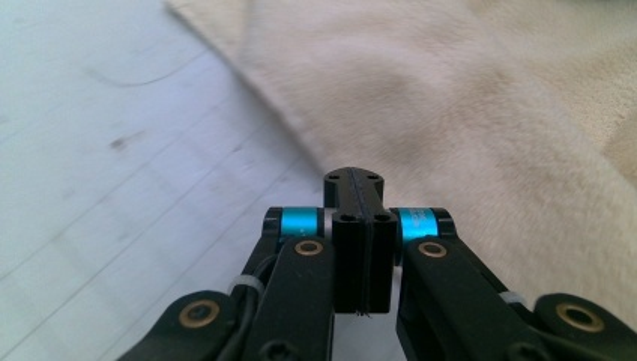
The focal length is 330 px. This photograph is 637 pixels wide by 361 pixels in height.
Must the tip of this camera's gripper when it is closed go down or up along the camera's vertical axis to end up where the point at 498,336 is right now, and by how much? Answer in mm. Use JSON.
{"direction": "down", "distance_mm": 16}

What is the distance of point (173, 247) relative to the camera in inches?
4.72

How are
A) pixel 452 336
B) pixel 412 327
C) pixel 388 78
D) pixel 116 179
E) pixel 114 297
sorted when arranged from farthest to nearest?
pixel 388 78, pixel 116 179, pixel 114 297, pixel 412 327, pixel 452 336

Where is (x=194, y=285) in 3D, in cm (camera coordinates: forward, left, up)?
(11.4, 4.3, -3.7)

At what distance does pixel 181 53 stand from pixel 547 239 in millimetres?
186

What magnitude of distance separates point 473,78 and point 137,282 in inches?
6.74

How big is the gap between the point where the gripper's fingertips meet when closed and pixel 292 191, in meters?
0.027

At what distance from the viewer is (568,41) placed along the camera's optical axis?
0.570 ft

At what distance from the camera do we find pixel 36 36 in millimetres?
172

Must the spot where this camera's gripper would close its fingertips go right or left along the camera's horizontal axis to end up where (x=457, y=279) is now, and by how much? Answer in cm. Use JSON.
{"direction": "right", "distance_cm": 1.7}

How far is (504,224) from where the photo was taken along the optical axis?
125 millimetres

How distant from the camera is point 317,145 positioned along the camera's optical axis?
141 millimetres

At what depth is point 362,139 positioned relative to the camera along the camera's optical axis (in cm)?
14.3

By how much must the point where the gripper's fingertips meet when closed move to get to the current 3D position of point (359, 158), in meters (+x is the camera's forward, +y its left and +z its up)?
(0.025, -0.008, 0.017)

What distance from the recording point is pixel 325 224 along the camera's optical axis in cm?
8.4

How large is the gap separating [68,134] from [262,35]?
0.103 metres

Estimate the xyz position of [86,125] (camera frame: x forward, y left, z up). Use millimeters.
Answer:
(145, 104, 25)

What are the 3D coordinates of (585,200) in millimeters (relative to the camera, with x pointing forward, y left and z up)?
(130, -107, -8)

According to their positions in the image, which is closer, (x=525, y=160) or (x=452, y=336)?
(x=452, y=336)

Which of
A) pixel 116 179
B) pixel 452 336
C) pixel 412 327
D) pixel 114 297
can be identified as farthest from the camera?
pixel 116 179

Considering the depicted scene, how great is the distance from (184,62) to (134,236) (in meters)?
0.091

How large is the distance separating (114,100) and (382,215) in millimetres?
140

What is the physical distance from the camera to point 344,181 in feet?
0.319

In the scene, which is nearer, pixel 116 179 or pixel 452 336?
pixel 452 336

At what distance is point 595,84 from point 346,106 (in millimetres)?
124

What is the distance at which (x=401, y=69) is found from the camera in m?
0.163
